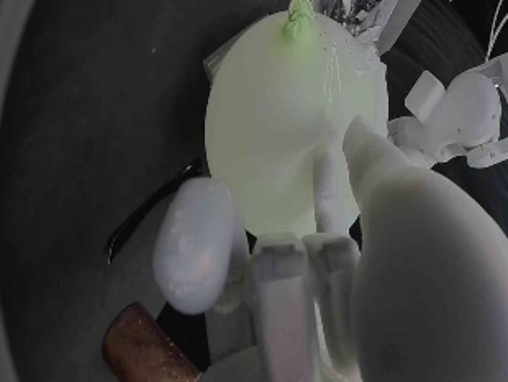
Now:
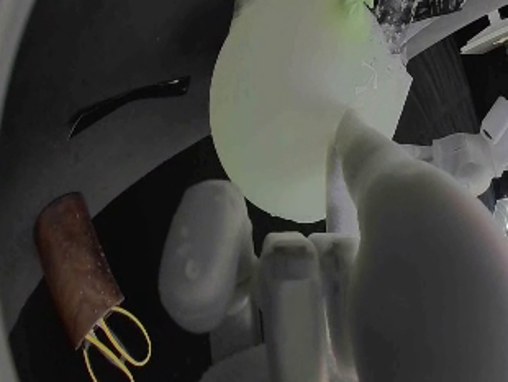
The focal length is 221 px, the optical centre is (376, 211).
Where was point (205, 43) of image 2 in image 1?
[198, 122]
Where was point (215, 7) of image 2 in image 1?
[193, 87]
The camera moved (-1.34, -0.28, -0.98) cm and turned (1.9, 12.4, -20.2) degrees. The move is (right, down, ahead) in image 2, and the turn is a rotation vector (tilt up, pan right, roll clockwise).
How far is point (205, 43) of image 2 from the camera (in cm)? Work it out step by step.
Same point in image 1: (198, 122)
Lens distortion: too large to triangulate
Estimated depth: about 13.1 cm
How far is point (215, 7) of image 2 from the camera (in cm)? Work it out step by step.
Same point in image 1: (193, 87)
Lens distortion: too large to triangulate
Estimated depth: about 10.9 cm
